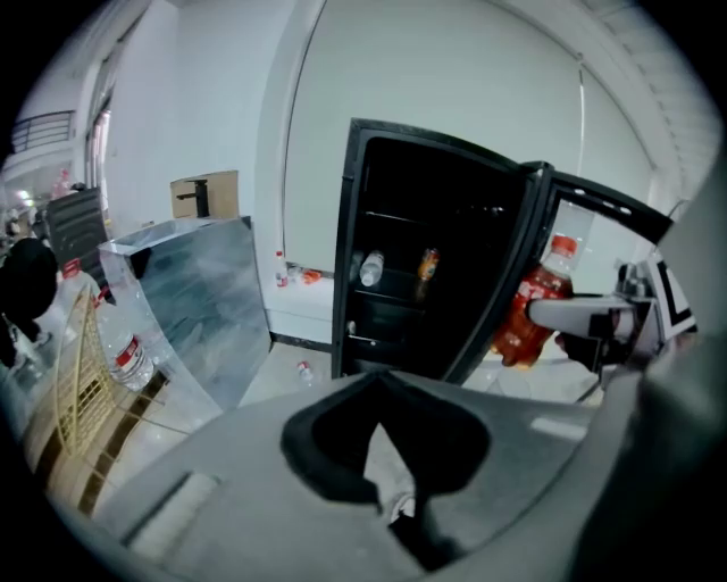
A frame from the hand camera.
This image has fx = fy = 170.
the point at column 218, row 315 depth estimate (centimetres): 58
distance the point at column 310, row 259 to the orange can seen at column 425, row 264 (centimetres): 71
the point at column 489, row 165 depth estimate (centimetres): 24
